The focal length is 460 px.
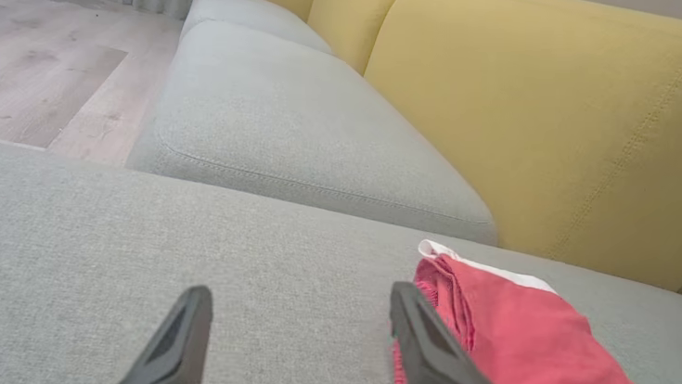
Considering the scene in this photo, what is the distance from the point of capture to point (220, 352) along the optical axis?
0.750ft

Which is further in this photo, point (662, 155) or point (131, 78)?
point (131, 78)

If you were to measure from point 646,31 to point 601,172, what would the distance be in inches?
8.26

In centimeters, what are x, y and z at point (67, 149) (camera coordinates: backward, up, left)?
(-114.6, 11.4, 71.5)

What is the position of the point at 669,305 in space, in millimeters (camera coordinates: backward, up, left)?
(-558, -137, -395)

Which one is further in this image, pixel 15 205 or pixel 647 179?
pixel 647 179

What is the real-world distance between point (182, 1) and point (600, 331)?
142.53 inches

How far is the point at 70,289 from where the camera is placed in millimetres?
235

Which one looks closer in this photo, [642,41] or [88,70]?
[642,41]

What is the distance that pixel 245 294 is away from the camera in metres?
0.278

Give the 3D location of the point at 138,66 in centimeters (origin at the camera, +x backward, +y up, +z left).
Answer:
(-203.2, 55.9, 90.0)

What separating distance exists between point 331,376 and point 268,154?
41.4 cm

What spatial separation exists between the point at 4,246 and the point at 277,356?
177 mm

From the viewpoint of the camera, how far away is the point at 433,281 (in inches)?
10.75

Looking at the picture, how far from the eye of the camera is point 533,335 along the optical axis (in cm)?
26.4

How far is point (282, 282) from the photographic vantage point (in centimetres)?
30.6

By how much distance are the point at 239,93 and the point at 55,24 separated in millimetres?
2035

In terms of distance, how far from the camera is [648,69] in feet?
2.153

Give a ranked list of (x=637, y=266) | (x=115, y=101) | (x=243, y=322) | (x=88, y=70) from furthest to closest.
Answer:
1. (x=88, y=70)
2. (x=115, y=101)
3. (x=637, y=266)
4. (x=243, y=322)

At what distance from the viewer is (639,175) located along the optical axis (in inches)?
25.70

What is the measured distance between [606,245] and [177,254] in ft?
2.115

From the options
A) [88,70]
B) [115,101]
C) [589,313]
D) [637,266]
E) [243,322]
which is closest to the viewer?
[243,322]

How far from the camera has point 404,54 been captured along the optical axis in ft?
4.451
